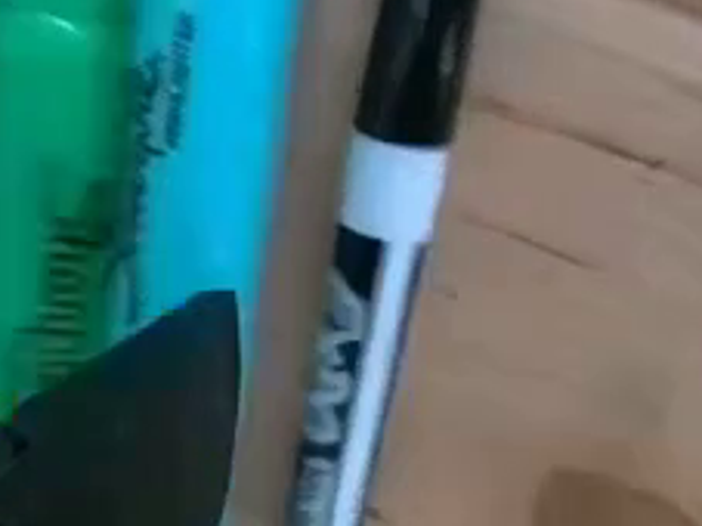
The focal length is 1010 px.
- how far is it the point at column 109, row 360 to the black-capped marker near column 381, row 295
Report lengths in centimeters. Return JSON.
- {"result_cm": 3.8}
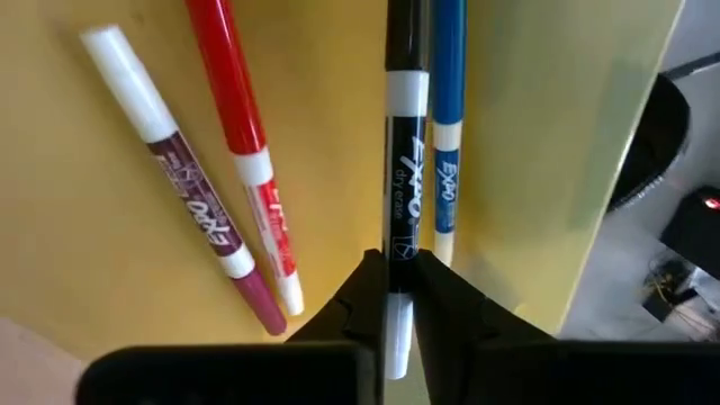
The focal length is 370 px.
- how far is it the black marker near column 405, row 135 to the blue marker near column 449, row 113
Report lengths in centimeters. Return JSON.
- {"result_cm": 4.1}
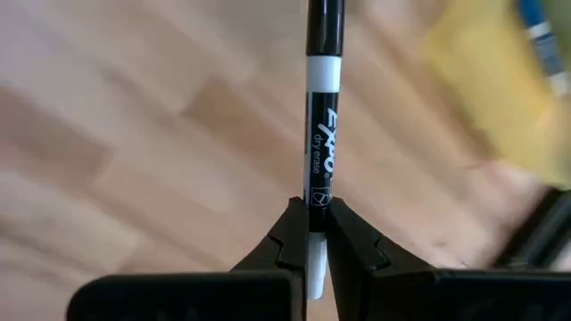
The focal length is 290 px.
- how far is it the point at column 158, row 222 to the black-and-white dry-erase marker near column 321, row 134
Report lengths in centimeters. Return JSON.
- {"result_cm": 17.0}
